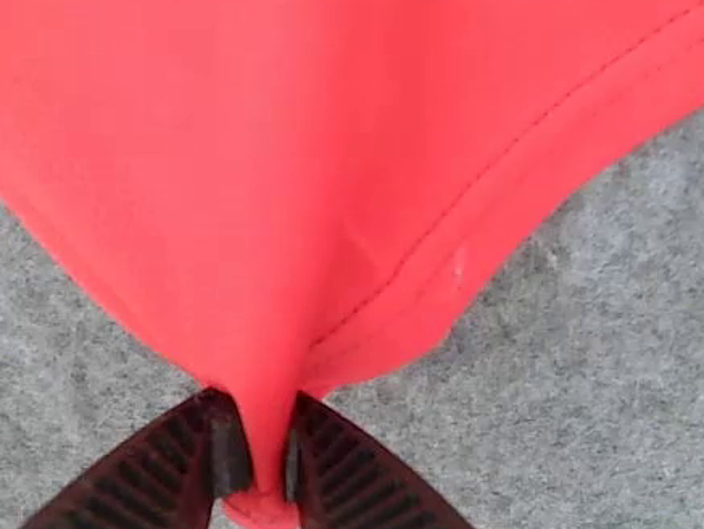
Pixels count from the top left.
Need the farther of the spot at 271,495 and the spot at 635,302 from the camera.
Answer: I think the spot at 635,302.
What is the distance between the camera and the spot at 469,68?
Answer: 14.8 cm or so.
Which one is less deep in the scene, the spot at 569,199 or the spot at 464,436?
Answer: That's the spot at 569,199.
what's the real distance the spot at 564,231 to the spot at 635,302
Answer: I get 2.7 cm.
The spot at 624,500 and the spot at 464,436: distance?
Answer: About 5.0 cm apart.
Which sits in front relative to the camera, the spot at 624,500 or the spot at 564,231?
Answer: the spot at 564,231
